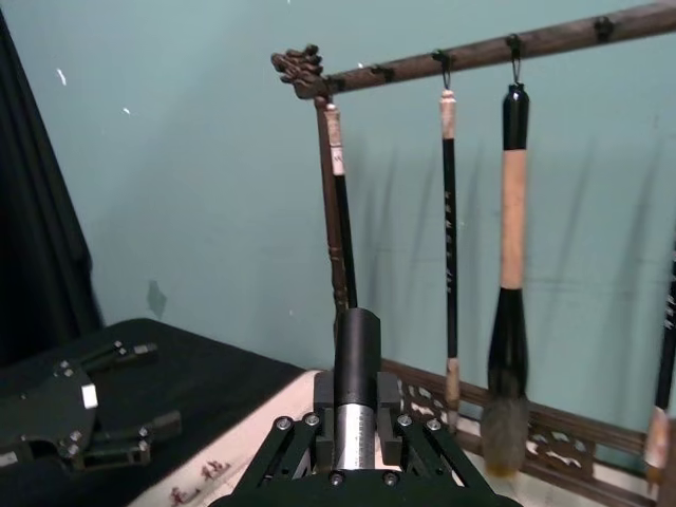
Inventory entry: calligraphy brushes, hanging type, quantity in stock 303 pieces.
(1) In three-dimensional space, how far apart are the spot at <448, 82> and the spot at <358, 354> in metres?
Solution: ~0.18 meters
(2) Which one is closer up, the spot at <358, 354> or the spot at <144, 92>?
Solution: The spot at <358, 354>
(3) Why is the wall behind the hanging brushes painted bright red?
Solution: It isn't red; it's pale blue-green.
(4) Roughly how far is the spot at <444, 317> from the spot at <144, 92> in the actual scene in metres?
Solution: ~0.52 meters
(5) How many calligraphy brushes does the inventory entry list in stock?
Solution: 303 pieces
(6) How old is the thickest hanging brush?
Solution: Can't tell from the photo.
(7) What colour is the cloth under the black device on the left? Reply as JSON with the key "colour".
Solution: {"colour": "black"}
